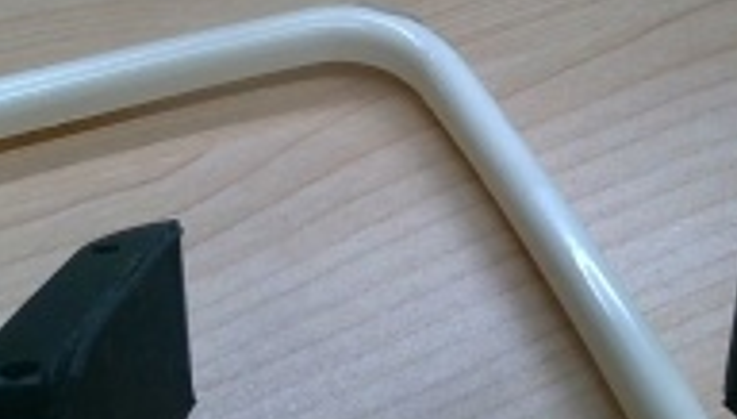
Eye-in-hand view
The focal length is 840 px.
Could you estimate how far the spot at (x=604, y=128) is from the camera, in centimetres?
18.4 cm or so.
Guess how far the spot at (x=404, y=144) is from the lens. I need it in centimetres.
About 17.9 cm from the camera.
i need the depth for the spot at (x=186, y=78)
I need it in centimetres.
Around 17.7 cm.
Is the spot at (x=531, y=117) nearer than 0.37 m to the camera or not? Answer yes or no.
Yes.
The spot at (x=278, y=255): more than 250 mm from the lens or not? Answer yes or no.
No.
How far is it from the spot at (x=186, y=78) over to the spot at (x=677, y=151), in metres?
approx 0.107 m
